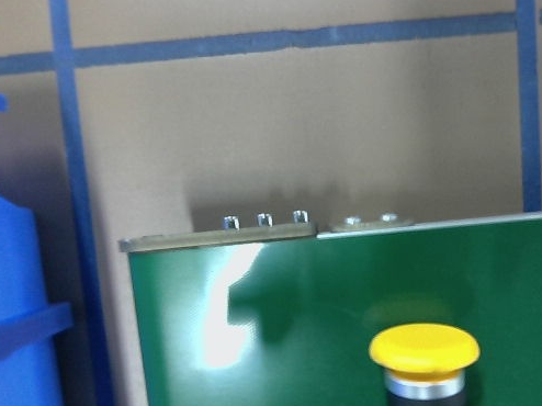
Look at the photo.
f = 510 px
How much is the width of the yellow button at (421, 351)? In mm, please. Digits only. 22
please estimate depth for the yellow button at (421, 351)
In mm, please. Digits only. 200
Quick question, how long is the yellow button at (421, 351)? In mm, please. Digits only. 44
